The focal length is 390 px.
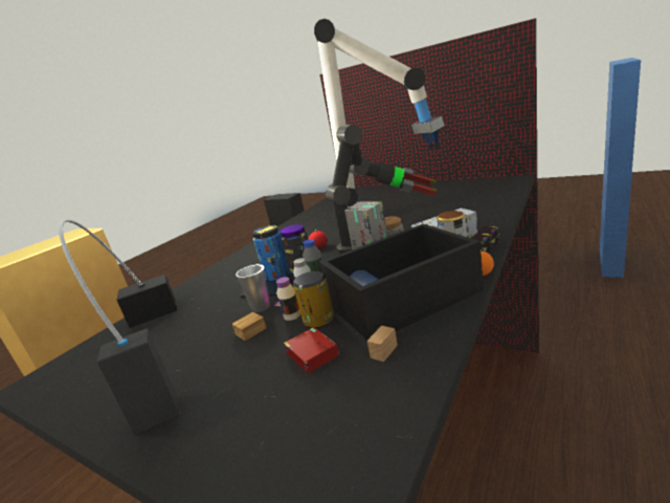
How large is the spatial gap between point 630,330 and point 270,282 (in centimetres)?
195.3

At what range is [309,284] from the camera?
0.830m

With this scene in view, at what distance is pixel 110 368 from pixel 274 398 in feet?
0.890

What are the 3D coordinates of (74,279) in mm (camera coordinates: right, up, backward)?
(-1281, -137, -1909)

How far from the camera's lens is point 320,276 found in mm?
857

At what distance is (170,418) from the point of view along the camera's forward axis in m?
0.686

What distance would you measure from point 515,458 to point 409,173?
1.160 m

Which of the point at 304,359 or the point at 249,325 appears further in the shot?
the point at 249,325

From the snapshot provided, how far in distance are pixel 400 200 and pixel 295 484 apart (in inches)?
52.37

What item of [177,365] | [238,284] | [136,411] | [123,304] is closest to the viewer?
[136,411]

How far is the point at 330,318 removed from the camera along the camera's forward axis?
87.3 cm

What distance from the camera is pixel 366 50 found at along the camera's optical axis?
1.276m

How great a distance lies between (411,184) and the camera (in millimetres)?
1244

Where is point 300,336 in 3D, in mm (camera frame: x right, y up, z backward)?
(-70, -176, -799)

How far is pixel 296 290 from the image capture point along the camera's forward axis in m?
0.847

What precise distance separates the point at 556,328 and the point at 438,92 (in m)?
1.425

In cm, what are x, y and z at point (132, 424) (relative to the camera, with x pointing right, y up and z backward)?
(-34.5, -29.5, -66.0)

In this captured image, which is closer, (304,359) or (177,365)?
(304,359)

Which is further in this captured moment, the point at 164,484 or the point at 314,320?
the point at 314,320

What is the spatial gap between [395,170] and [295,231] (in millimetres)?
406

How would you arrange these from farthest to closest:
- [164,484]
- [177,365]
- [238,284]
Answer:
[238,284]
[177,365]
[164,484]

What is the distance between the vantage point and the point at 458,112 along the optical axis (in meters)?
1.706

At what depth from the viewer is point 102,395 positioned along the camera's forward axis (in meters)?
0.796
